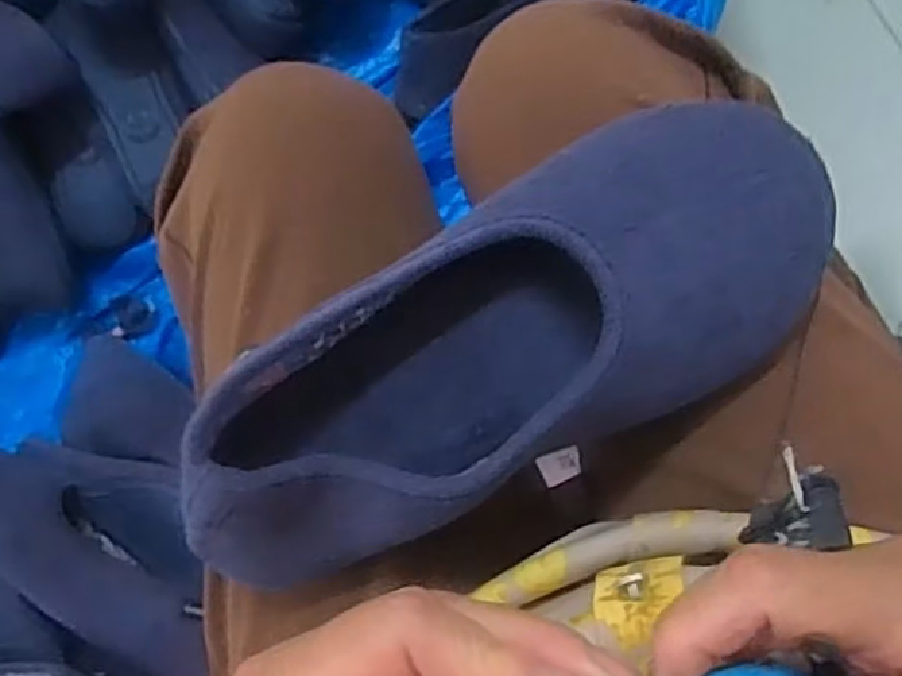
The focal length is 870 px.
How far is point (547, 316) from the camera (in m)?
0.268
